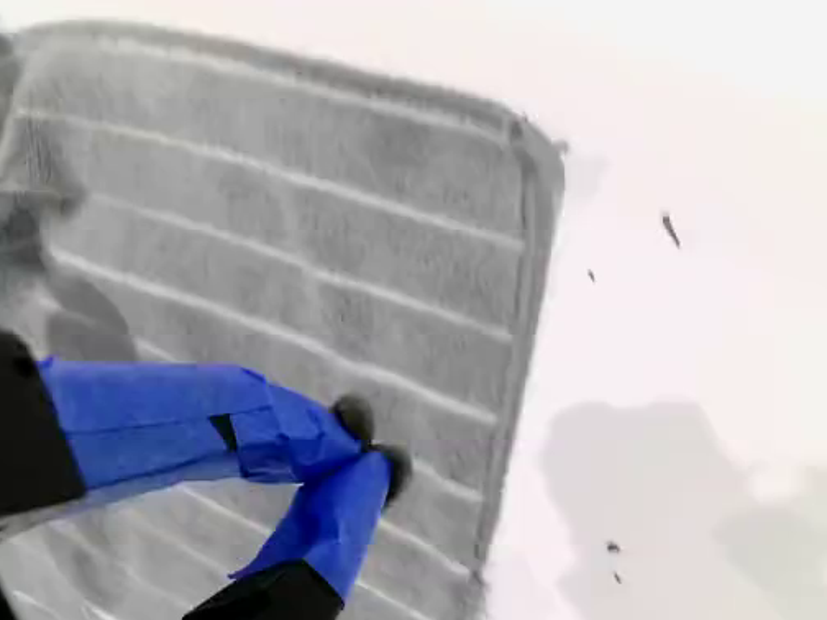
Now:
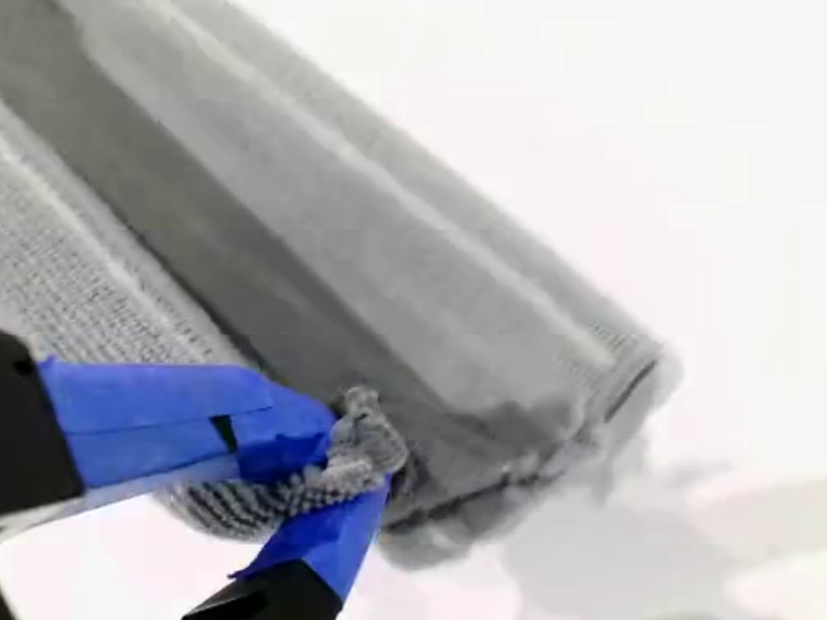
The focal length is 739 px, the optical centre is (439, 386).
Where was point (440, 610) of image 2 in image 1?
out of view
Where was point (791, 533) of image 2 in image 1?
out of view
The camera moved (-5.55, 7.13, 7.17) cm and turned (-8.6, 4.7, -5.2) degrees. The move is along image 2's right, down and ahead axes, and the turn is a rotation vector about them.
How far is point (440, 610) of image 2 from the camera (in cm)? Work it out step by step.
Match in image 1: out of view, so can't triangulate
Depth: about 22.9 cm
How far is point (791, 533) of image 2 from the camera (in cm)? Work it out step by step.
Match in image 1: out of view, so can't triangulate
Depth: about 17.8 cm
